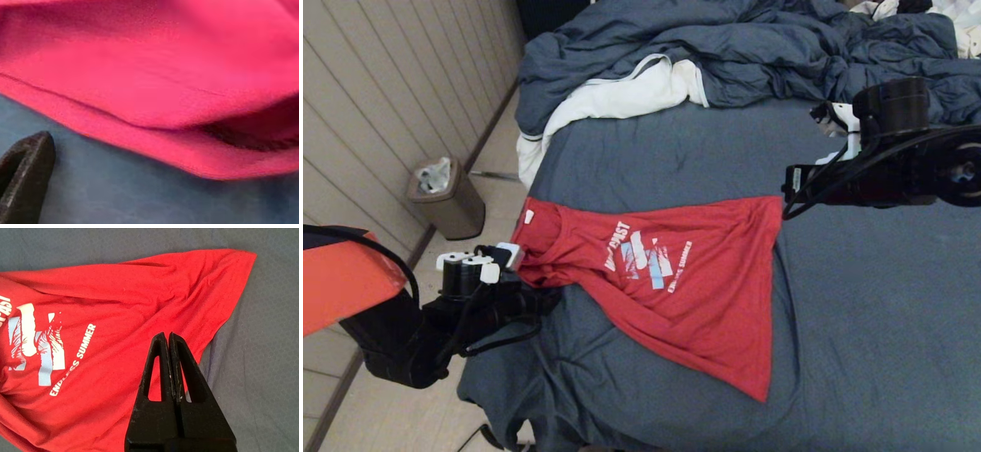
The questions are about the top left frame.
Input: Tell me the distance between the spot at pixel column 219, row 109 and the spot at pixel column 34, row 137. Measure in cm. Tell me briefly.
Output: roughly 4.9cm
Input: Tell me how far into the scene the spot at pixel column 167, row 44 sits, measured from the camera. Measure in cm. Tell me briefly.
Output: Around 12.8cm.
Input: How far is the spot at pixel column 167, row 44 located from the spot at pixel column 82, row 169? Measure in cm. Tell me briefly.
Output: About 4.1cm, straight-line.
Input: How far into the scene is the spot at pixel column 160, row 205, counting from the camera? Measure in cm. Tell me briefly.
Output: 12.3cm, roughly.
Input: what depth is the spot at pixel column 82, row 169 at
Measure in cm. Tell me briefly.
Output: 12.7cm from the camera.
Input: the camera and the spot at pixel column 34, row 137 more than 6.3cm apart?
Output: Yes
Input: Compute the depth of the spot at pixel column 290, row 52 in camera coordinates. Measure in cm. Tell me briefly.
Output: Roughly 12.0cm.
